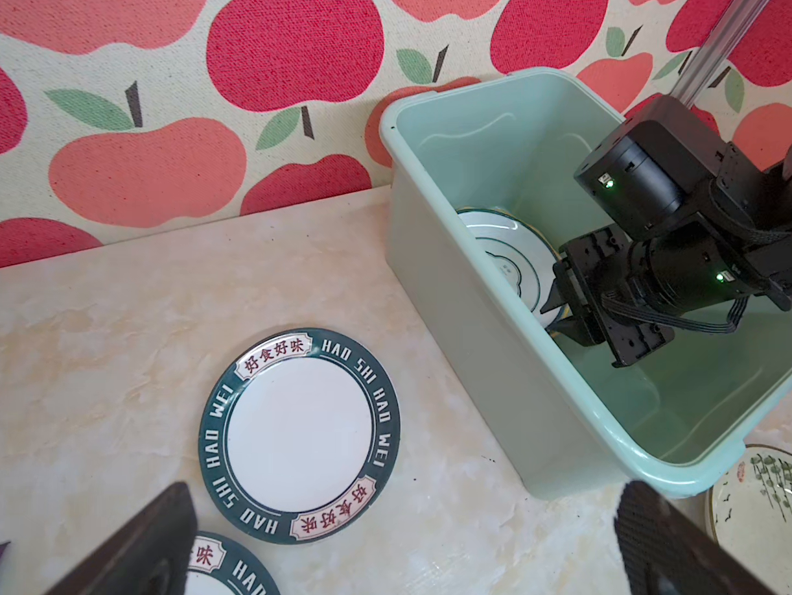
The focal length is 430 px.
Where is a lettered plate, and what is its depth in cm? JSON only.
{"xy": [298, 435], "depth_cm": 41.2}
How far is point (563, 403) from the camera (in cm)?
29.7
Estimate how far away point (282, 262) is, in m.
0.52
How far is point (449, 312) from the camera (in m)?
0.42
